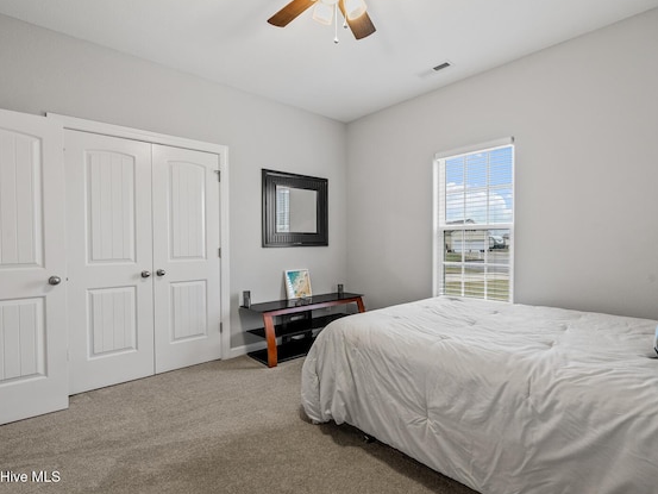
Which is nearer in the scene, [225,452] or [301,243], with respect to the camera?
[225,452]

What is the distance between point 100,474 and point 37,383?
1.06m

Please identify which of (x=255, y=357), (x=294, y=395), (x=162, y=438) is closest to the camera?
(x=162, y=438)

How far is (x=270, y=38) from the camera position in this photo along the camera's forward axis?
8.94 feet

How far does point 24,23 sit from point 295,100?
2.31 m

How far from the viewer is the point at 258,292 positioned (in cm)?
381

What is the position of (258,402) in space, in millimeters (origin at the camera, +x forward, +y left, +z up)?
(2560, 517, -1149)

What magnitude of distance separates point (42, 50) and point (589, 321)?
4.28 metres

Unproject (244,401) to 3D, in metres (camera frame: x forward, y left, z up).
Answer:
(2.58, 0.63, -1.15)

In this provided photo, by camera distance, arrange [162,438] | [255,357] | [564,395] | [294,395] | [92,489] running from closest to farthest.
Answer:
[564,395], [92,489], [162,438], [294,395], [255,357]

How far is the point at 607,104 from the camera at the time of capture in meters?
2.54

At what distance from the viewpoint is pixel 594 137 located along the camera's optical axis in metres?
2.60

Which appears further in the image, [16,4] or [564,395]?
[16,4]

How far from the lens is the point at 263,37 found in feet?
8.89

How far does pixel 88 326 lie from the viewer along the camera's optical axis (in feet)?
9.12

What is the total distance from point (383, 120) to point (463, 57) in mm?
1288

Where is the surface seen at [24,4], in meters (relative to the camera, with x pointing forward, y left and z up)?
(2.35, 2.06, 1.64)

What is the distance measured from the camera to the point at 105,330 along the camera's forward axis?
2855 millimetres

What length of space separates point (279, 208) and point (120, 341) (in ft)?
6.55

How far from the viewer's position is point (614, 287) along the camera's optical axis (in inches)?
99.7

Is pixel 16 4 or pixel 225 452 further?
pixel 16 4

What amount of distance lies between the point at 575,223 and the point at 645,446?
2.04m

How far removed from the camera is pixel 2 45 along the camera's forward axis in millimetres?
2458
